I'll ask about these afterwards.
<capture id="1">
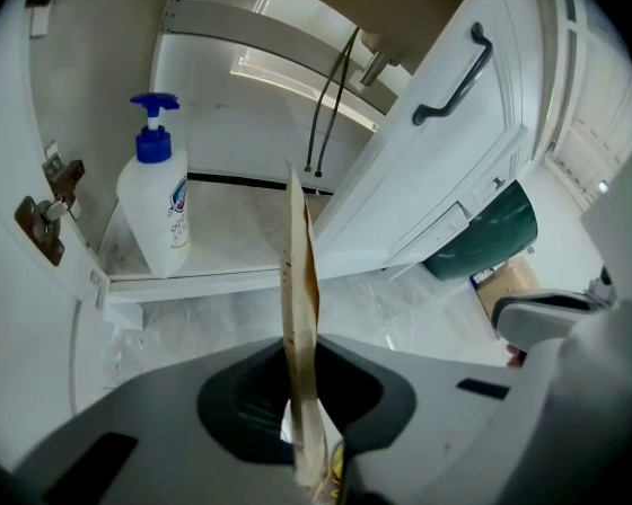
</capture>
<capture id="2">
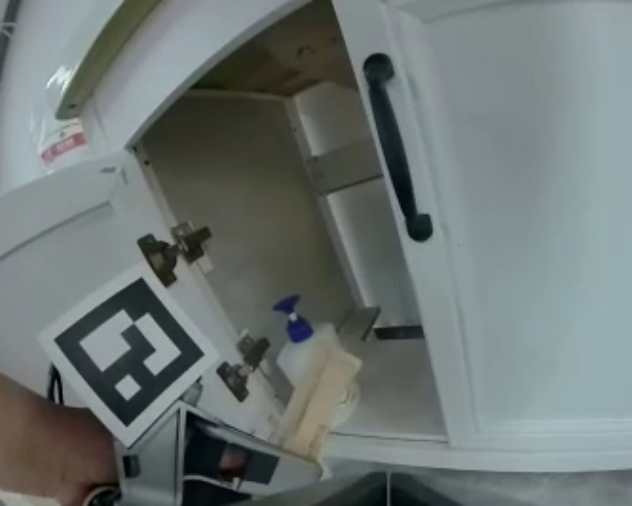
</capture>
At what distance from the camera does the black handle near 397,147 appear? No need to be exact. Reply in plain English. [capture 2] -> From the lens, the black handle near 397,147 is about 172mm away.
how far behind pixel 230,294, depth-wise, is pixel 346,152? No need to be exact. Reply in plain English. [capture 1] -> Seen from the camera, pixel 346,152 lies further off than pixel 230,294 by about 229mm.
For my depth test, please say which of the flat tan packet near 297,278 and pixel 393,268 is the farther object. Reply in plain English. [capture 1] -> Comparing pixel 393,268 and the flat tan packet near 297,278, the more distant object is pixel 393,268.
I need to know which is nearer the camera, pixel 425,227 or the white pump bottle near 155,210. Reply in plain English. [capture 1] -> When pixel 425,227 and the white pump bottle near 155,210 are compared by distance to the camera, the closer is the white pump bottle near 155,210.
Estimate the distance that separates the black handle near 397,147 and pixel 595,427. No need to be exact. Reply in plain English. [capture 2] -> The actual distance between the black handle near 397,147 and pixel 595,427 is close to 319mm.
